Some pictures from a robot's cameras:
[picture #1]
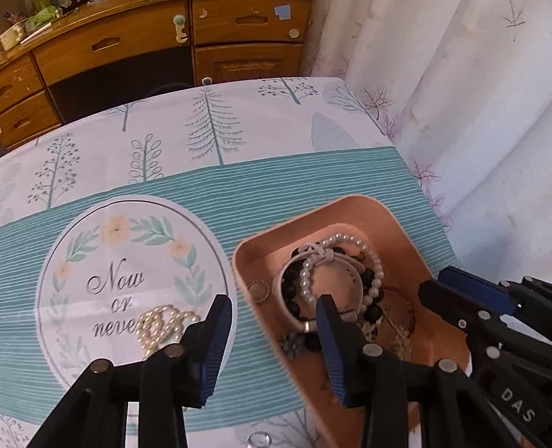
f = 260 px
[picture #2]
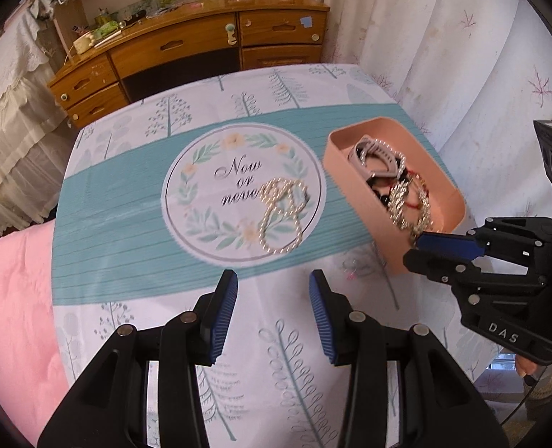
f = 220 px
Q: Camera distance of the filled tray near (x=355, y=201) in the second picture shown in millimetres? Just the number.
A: 239
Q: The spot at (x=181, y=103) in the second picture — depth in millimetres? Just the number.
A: 324
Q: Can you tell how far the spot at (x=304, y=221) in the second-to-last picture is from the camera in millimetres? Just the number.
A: 192
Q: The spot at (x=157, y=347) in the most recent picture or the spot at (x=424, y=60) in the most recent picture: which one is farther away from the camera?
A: spot at (x=424, y=60) in the most recent picture
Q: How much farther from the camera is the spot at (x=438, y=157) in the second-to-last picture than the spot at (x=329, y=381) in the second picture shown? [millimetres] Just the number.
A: 226
